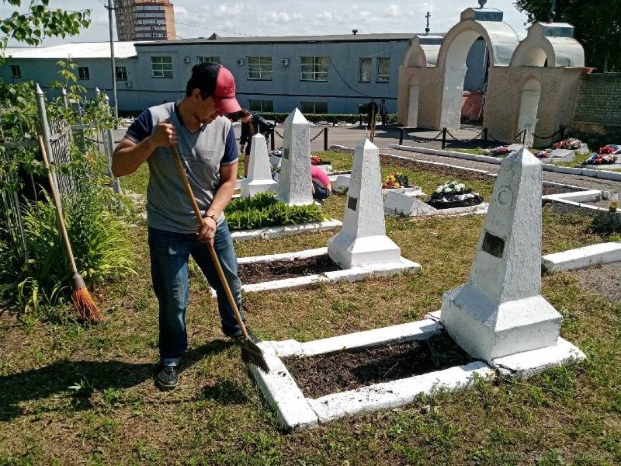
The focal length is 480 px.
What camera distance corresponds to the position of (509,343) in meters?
3.40

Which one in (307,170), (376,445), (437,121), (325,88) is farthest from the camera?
(325,88)

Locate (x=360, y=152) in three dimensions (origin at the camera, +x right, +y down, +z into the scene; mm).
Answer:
(541, -869, 5160)

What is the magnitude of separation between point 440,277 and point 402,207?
2.82m

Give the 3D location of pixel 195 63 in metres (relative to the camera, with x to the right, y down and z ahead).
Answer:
(-7.70, -11.30, 31.77)

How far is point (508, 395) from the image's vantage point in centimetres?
314

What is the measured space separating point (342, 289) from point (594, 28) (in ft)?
85.3

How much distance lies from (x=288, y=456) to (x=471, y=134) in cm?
1991

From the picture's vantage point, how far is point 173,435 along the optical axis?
2824 mm

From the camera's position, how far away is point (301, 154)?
7230mm

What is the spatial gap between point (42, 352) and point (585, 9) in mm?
27472

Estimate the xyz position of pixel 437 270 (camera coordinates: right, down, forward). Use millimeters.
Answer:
(1450, 426, 5445)

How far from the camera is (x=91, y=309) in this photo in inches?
161

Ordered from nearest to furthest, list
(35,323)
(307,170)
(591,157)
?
(35,323) → (307,170) → (591,157)

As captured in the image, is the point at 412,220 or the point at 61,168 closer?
the point at 61,168

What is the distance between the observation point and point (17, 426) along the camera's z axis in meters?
2.89

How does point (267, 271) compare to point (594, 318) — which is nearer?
point (594, 318)

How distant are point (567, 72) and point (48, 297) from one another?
630 inches

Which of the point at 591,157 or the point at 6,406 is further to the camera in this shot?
the point at 591,157

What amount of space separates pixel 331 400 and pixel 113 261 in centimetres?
296

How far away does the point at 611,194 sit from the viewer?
28.6 ft

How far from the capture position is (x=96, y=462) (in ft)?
8.54

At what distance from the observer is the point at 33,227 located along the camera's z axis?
4.77 meters
